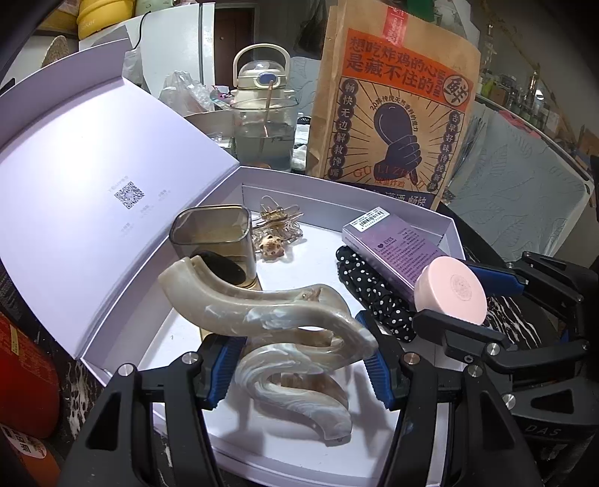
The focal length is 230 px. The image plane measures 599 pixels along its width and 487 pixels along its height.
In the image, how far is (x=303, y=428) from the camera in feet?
0.377

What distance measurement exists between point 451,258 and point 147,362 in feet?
0.728

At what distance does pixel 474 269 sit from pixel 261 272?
6.61 inches

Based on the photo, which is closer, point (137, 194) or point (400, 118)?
point (137, 194)

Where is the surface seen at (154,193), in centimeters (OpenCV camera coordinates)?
(-11.0, -4.6, 14.7)

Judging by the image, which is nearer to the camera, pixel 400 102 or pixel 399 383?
pixel 399 383

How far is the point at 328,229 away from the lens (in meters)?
0.239

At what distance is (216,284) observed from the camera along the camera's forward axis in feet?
0.296

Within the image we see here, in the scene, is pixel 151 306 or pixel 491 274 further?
pixel 151 306

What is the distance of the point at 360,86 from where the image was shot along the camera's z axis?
15.0cm

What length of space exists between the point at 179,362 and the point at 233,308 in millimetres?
31

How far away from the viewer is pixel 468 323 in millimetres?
85

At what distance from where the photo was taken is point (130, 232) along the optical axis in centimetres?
12.6

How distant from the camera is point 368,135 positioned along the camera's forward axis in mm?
183

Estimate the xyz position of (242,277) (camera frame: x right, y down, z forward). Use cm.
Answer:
(-3.0, 1.3, 11.9)

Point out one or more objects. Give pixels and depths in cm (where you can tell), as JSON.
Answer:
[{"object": "purple carton", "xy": [389, 247], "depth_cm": 16.4}, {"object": "gold hair clip", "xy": [277, 225], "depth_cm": 22.0}, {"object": "water jug", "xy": [264, 120]}, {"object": "red tin", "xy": [23, 382]}, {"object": "open lavender gift box", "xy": [447, 225], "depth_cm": 18.7}, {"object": "polka-dot pouch", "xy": [371, 296], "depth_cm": 16.8}]

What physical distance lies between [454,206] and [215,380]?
2.715ft

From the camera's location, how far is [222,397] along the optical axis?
7.1 cm
